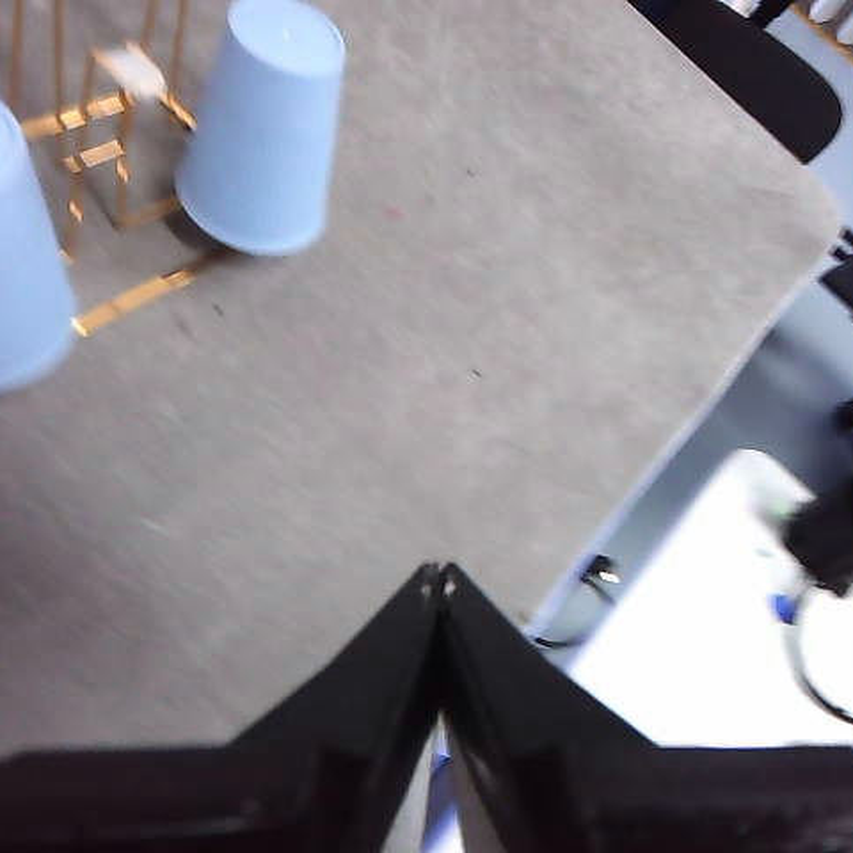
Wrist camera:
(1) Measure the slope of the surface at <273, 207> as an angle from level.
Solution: about 83°
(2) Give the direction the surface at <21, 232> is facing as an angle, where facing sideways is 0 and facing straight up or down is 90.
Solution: about 8°
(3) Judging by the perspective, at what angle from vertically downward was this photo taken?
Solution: about 37°
